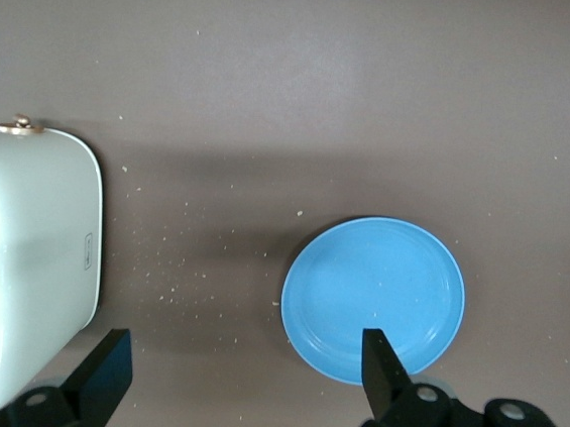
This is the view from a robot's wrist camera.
To bring the toaster to the middle of the view, should the image content be dragged right or left?
a) right
b) left
a)
After mirroring the image top-to-bottom, on which side of the gripper, right or left, would the toaster sit?
a) right
b) left
b)
Starting from the centre of the picture, which direction leads toward the blue plate near 375,271, right or left?
a) left
b) right
b)
